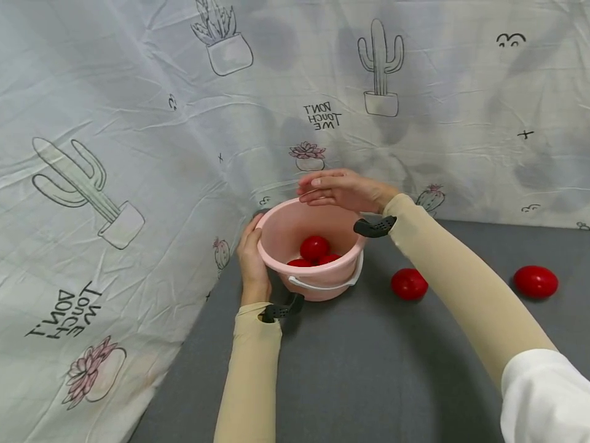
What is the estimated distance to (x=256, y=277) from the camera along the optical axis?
453 millimetres

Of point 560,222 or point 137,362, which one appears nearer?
point 137,362

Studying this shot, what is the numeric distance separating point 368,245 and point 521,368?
0.40 metres

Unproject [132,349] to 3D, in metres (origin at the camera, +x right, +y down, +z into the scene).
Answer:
(-0.226, 0.201, 0.440)

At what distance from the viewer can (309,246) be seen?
60.2 centimetres

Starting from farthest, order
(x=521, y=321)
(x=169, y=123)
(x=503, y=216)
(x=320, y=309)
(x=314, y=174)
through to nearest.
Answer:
(x=503, y=216) → (x=320, y=309) → (x=314, y=174) → (x=169, y=123) → (x=521, y=321)

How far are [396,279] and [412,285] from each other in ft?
0.10

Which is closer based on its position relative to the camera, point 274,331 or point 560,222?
point 274,331

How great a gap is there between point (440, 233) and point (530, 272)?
28.1cm

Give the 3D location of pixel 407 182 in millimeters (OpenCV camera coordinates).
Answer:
(252, -97, 616)

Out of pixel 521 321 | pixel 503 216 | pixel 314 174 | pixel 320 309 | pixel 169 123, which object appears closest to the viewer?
pixel 521 321

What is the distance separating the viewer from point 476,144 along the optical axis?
1.624ft

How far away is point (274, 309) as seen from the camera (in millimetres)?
456

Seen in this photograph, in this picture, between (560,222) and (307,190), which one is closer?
(307,190)

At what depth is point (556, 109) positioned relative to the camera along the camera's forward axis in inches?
16.00

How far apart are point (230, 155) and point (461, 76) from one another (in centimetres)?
45.5

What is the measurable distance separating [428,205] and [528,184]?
202mm

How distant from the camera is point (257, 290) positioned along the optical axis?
0.45 meters

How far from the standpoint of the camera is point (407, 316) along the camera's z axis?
49.5cm

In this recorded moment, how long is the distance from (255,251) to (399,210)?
0.23m

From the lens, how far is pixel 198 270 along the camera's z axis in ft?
1.87

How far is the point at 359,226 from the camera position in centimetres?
43.0

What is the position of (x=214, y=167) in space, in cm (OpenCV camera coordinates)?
(-15.1, -11.5, 57.5)
